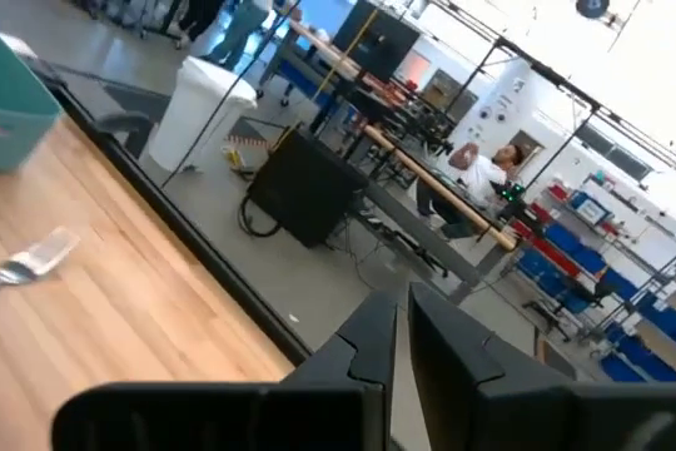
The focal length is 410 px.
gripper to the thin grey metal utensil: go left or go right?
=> left
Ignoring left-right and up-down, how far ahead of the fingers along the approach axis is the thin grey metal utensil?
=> approx. 22.7 centimeters
